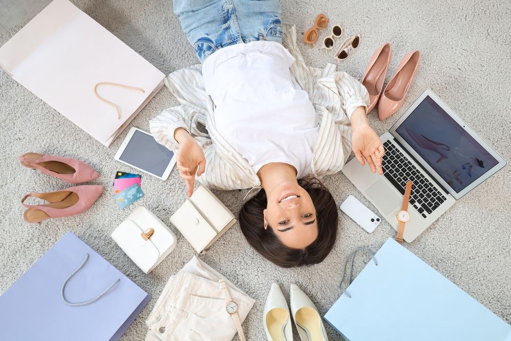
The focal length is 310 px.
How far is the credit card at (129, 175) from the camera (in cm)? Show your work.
Edges: (115, 175), (141, 175)
Real size across the view: about 11.1 cm
Size in the image = 141 - 115 = 26 px
Depth = focal length * real size / size in the image = 310 * 11.1 / 26 = 132.3 cm
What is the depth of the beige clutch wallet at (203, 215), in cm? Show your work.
Edges: (183, 236), (221, 201)
Real size across the view: about 20.1 cm
Size in the image = sqrt((221 - 183)^2 + (236 - 201)^2) = 52 px
Depth = focal length * real size / size in the image = 310 * 20.1 / 52 = 119.8 cm
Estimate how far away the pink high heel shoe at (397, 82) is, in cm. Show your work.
Edges: (418, 50), (379, 120)
Real size across the view: about 34.8 cm
Size in the image = sqrt((418 - 379)^2 + (120 - 50)^2) = 80 px
Depth = focal length * real size / size in the image = 310 * 34.8 / 80 = 134.8 cm
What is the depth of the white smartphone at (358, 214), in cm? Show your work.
Edges: (343, 200), (376, 227)
Real size across the view: about 17.6 cm
Size in the image = sqrt((376 - 343)^2 + (227 - 200)^2) = 43 px
Depth = focal length * real size / size in the image = 310 * 17.6 / 43 = 126.9 cm
